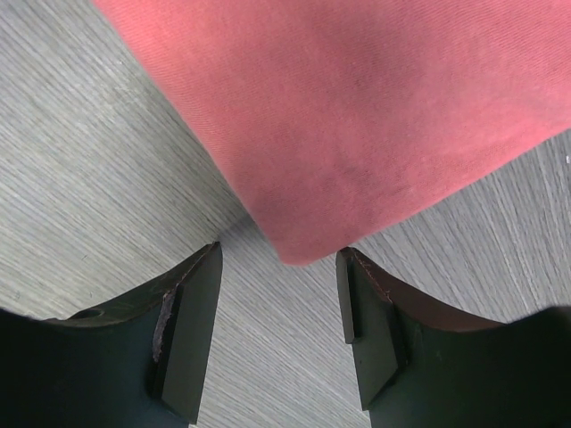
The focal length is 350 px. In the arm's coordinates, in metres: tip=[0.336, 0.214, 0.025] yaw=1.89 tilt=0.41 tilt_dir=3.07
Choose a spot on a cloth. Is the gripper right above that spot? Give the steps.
Cloth: at (343, 113)
Spot straight below the gripper: (277, 246)
Offset right in the picture ≈ 0.024 m
Offset up in the picture ≈ 0.059 m
Picture right, in the arm's axes = (cos(yaw), sin(yaw)) = (cos(1.89), sin(1.89)) = (-0.314, 0.949)
Picture up, in the arm's axes = (-sin(yaw), cos(yaw)) = (-0.949, -0.314)
Move = offset right × picture right + offset up × picture up = 0.024 × (-0.314, 0.949) + 0.059 × (-0.949, -0.314) = (-0.064, 0.004) m
New position = tip + move = (0.336, 0.214) + (-0.064, 0.004) = (0.272, 0.218) m
Length of the move = √((-0.064)² + 0.004²) = 0.064 m
Lined up (within 0.02 m)? 0.064 ≥ 0.02, so no
